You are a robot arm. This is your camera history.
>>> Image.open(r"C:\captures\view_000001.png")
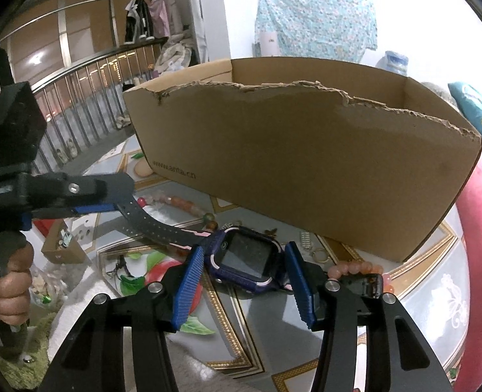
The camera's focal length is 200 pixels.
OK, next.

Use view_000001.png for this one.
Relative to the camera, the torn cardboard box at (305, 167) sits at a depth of 4.4 inches.
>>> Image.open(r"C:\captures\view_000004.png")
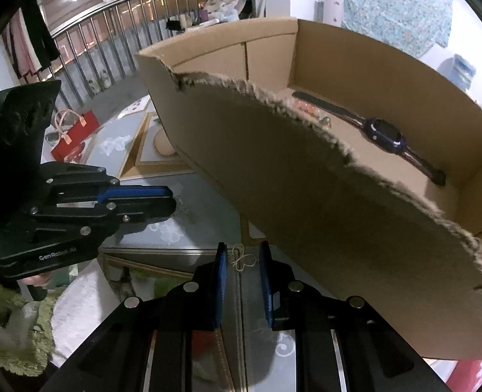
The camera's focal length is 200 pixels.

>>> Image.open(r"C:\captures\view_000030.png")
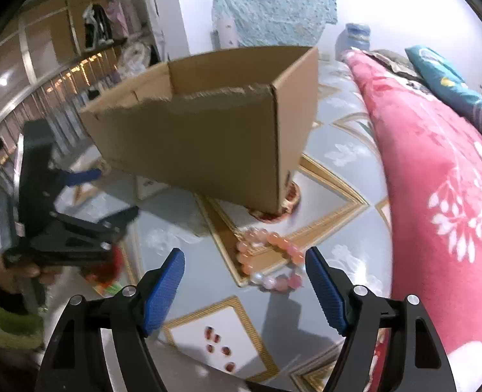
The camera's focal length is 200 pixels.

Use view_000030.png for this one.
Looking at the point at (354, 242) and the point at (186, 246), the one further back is the point at (186, 246).
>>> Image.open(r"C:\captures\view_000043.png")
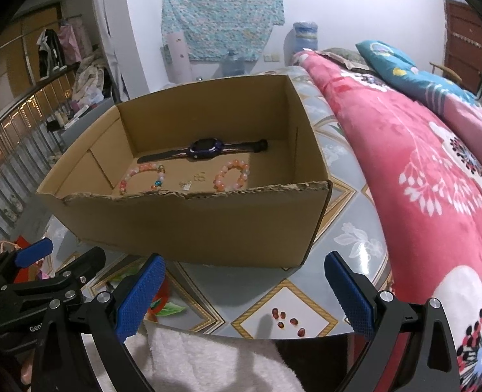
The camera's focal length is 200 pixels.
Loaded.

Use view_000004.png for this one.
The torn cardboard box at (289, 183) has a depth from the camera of 2.7 inches.
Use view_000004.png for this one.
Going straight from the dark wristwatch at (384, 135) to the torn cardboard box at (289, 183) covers 7.3 inches.
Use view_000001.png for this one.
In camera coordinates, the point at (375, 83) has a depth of 7.6 inches.
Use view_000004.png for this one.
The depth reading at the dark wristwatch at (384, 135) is 6.7 inches.
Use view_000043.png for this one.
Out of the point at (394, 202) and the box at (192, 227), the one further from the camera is the point at (394, 202).
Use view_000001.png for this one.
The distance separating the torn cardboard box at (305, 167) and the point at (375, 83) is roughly 8.7 inches.
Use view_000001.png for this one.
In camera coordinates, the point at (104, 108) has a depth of 73.7 inches.
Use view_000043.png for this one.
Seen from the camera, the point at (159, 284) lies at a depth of 3.7 inches.
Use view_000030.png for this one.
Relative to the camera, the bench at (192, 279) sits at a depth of 5.7 inches.
